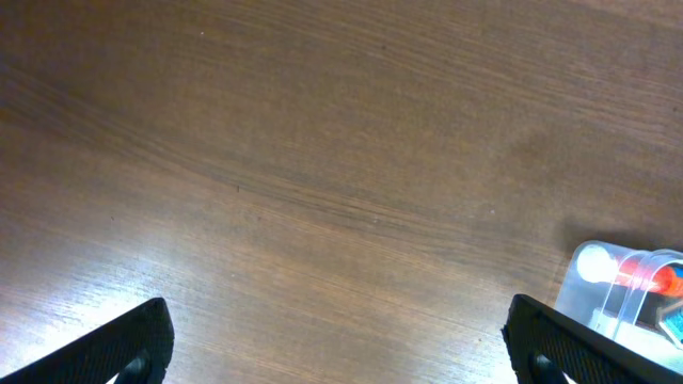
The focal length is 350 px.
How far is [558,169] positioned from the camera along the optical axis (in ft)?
1.13

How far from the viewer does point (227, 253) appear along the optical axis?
37.0 centimetres

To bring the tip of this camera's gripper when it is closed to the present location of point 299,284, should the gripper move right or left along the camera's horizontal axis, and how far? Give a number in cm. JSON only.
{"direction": "left", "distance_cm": 4.5}

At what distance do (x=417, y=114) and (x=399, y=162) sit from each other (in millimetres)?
52

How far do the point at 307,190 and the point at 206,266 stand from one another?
138 mm

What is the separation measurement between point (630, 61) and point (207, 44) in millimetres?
423

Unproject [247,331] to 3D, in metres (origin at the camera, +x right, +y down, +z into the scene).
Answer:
(-0.104, 0.149, 0.373)

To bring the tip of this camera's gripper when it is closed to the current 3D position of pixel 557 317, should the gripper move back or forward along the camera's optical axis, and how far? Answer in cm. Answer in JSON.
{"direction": "back", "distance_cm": 1.7}

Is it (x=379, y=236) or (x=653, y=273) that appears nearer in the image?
(x=653, y=273)

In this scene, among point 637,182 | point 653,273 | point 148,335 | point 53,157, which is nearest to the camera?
point 148,335

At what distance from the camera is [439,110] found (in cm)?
34.8

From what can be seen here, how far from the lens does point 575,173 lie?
0.34 meters

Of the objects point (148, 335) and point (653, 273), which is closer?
point (148, 335)

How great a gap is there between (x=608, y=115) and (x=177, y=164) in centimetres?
44.2

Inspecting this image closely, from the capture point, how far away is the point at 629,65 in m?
0.33

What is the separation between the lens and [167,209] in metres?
0.37

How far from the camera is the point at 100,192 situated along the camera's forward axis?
0.38 metres

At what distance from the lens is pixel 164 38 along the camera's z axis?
362 millimetres

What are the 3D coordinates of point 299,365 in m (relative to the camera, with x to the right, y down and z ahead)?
(-0.047, 0.186, 0.372)

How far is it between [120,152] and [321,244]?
240 millimetres

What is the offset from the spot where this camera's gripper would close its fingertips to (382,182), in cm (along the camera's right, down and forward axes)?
(4.2, -4.4, 26.0)

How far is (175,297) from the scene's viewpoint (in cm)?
37.6

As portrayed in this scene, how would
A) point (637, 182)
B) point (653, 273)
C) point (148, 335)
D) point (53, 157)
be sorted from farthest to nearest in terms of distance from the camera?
point (53, 157) > point (637, 182) > point (653, 273) > point (148, 335)

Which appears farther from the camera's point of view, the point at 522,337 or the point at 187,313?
the point at 187,313

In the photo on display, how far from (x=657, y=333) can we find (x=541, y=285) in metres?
0.12

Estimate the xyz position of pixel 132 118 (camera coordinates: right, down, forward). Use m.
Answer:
(-0.225, -0.080, 0.369)

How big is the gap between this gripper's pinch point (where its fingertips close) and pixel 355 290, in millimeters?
277
